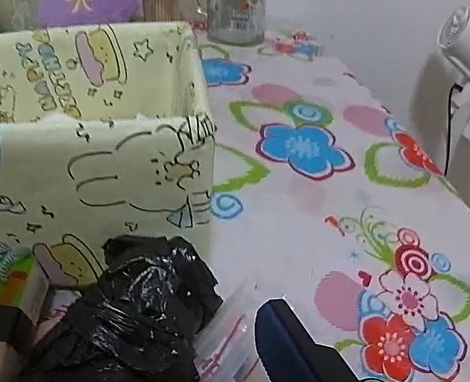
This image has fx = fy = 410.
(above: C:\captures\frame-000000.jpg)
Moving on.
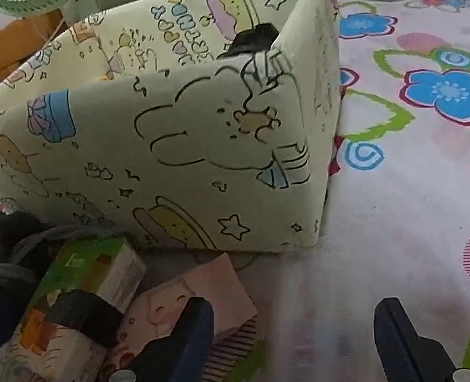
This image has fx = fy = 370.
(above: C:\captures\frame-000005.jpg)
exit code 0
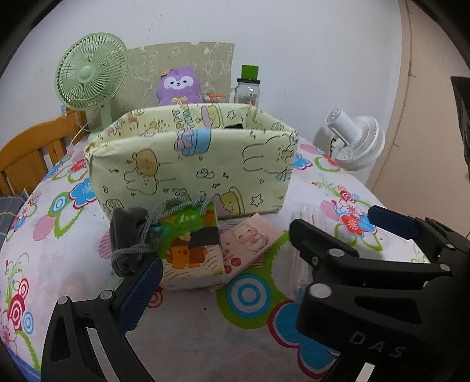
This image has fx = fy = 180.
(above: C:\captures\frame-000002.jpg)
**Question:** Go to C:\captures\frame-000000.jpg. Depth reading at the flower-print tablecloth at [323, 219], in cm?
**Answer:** 27.1

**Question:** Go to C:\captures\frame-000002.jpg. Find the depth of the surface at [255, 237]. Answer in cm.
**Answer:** 17.1

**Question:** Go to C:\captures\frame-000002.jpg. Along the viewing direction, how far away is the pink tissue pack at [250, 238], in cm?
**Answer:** 17.1

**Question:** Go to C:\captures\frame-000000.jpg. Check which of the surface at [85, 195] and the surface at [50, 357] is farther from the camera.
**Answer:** surface at [85, 195]

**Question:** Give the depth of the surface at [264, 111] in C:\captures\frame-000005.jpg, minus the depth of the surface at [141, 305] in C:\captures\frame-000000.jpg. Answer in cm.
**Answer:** -3.4

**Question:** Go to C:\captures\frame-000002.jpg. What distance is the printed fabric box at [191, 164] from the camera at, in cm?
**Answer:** 14.3

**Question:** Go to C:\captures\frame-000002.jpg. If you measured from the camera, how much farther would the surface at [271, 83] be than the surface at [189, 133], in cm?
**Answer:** 45.9

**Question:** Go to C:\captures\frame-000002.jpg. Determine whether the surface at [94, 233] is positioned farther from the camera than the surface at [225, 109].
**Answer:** no

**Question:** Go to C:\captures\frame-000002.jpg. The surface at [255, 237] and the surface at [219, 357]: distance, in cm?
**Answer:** 11.2

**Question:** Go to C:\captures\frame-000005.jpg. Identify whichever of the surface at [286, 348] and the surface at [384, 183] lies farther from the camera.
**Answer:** surface at [384, 183]

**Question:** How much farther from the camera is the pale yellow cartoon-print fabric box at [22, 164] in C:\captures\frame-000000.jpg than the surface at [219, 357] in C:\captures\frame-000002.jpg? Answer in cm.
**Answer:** 5.3

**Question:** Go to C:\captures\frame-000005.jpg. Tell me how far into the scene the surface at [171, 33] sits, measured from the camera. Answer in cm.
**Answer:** 25.5

